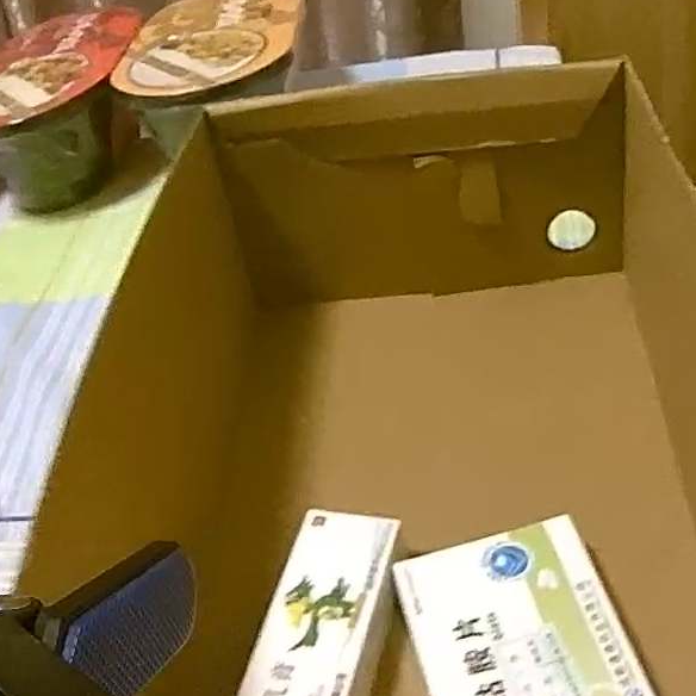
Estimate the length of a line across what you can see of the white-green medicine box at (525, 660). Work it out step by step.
True size ≈ 6.9 cm
Opposite edges: (427, 692), (625, 629)
Apparent size = √((625 - 427)² + (692 - 629)²) = 208 px
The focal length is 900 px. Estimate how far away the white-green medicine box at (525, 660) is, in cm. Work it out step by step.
Distance from the camera = focal length × true size / apparent size = 900 × 6.9 / 208 = 29.9 cm
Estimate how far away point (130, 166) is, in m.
0.615
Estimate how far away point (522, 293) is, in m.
0.465
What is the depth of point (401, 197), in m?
0.432
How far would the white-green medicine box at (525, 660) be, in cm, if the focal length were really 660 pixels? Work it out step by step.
Distance from the camera = focal length × true size / apparent size = 660 × 6.9 / 208 = 21.9 cm
